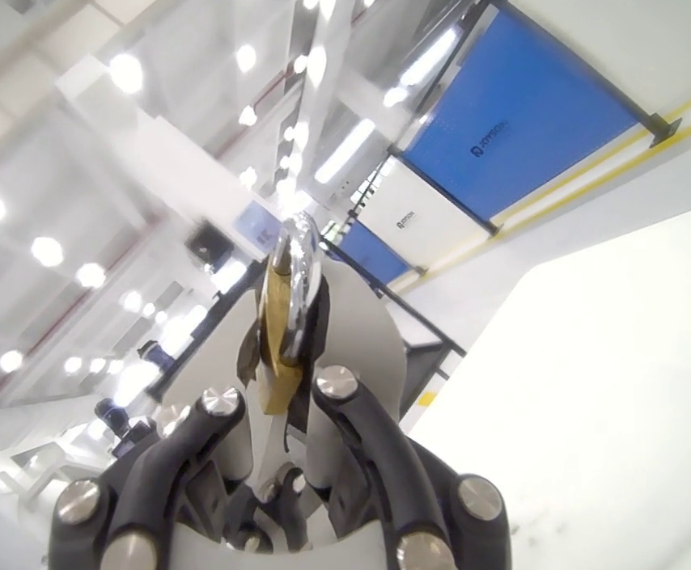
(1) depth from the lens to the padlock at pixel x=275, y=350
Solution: 0.113 m
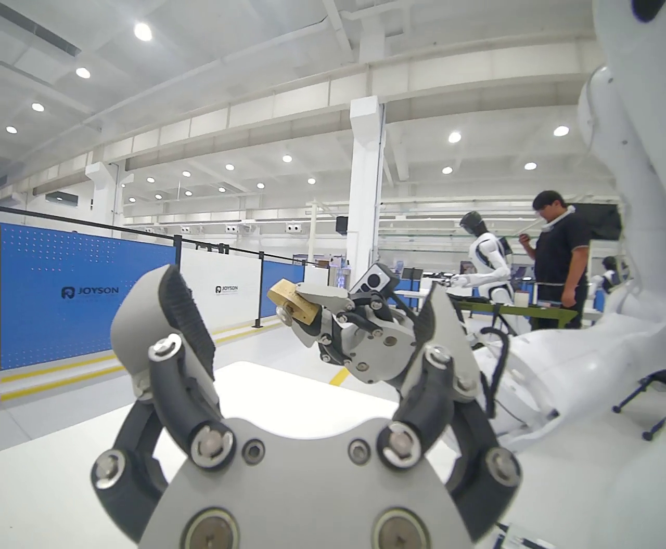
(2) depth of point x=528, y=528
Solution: 0.897 m
